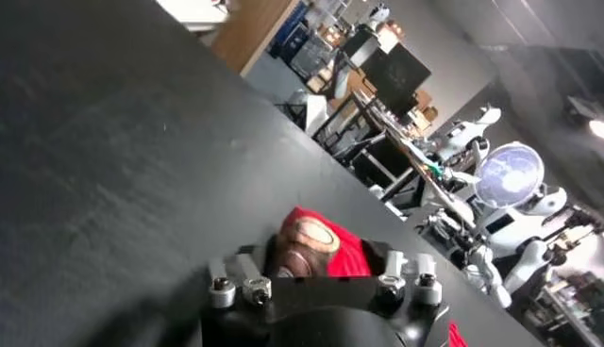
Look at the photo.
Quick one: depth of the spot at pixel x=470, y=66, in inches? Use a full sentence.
Relative to the camera, the spot at pixel x=470, y=66 sits at a depth of 258.4 inches.
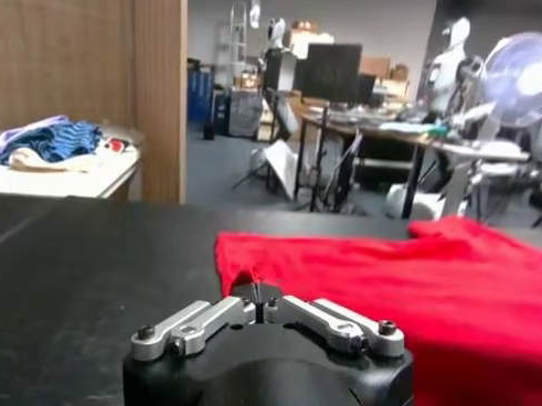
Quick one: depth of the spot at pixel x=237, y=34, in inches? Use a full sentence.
Relative to the camera, the spot at pixel x=237, y=34 sits at a depth of 290.4 inches.
